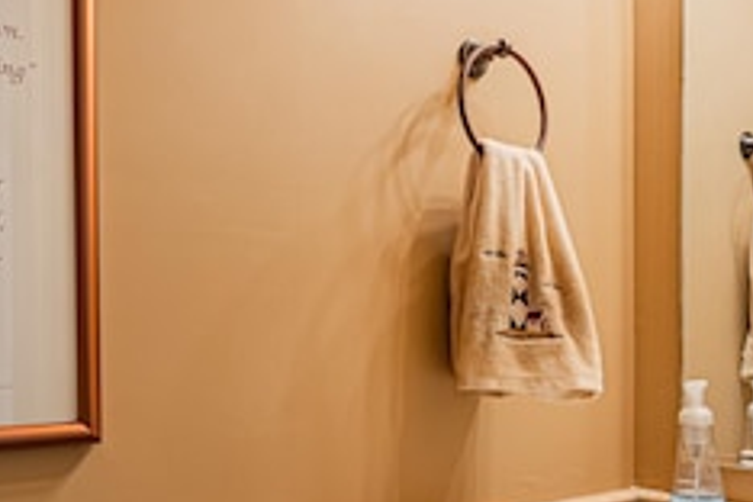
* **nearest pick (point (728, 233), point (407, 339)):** point (407, 339)
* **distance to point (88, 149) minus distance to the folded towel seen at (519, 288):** -240 millimeters
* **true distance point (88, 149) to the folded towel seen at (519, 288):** 490 millimeters
